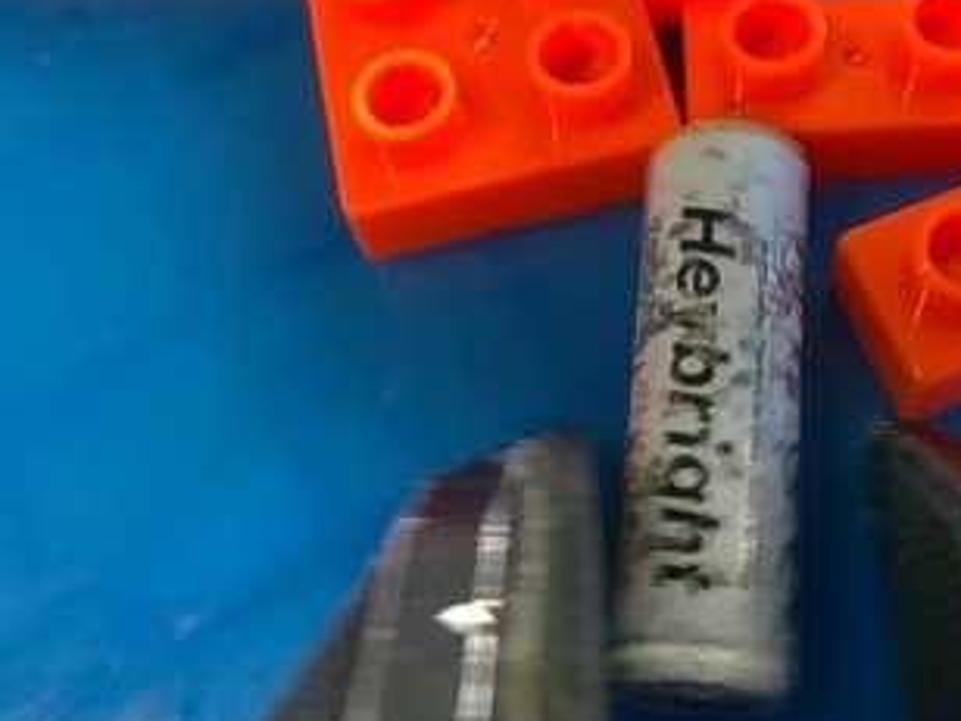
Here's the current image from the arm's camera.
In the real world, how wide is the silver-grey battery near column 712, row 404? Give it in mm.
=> It measures about 13 millimeters.
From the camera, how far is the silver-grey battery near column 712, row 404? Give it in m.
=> 0.092 meters, roughly.
